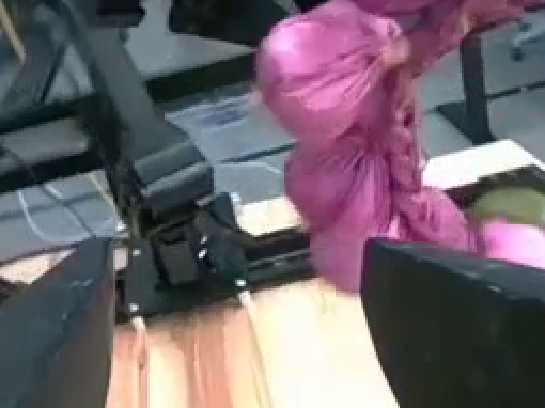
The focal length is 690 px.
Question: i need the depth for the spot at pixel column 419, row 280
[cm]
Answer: 9.1cm

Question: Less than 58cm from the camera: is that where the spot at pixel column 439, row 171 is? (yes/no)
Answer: no

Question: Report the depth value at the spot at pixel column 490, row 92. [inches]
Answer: 130.7in

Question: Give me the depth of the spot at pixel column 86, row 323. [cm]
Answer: 7.9cm

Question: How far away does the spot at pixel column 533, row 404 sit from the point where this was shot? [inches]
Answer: 2.8in

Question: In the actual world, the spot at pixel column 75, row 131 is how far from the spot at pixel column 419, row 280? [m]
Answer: 1.031m

